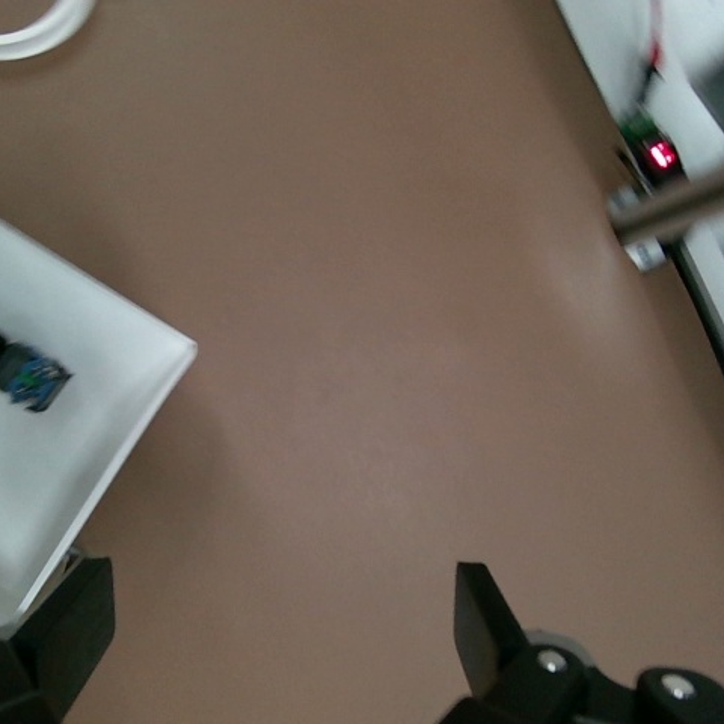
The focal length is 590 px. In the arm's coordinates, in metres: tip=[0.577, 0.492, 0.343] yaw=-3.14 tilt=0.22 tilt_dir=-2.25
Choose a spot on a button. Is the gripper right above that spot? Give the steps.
Button: pixel (0, 359)
Spot straight below the gripper: (256, 456)
Offset right in the picture: about -0.169 m
Offset up in the picture: about 0.077 m
Picture right, in the arm's axes = (cos(yaw), sin(yaw)) = (cos(-3.14), sin(-3.14)) = (-1.000, -0.002)
Picture up, in the arm's axes = (-sin(yaw), cos(yaw)) = (0.002, -1.000)
Move = offset right * picture right + offset up * picture up = -0.169 * (-1.000, -0.002) + 0.077 * (0.002, -1.000) = (0.169, -0.077) m
New position = tip + move = (0.577, 0.492) + (0.169, -0.077) = (0.746, 0.415) m
Distance to move = sqrt(0.169^2 + (-0.077)^2) = 0.186 m
Lined up (within 0.02 m)? 0.186 >= 0.02, so no
